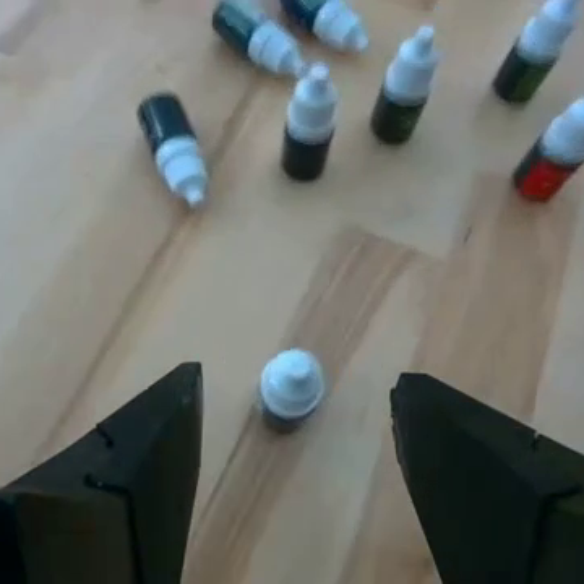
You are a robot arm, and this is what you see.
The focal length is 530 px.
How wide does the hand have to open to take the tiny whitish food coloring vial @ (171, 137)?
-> 16 millimeters
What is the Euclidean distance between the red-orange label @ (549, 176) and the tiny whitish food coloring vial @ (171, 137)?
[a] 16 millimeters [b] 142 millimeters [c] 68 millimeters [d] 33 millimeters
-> b
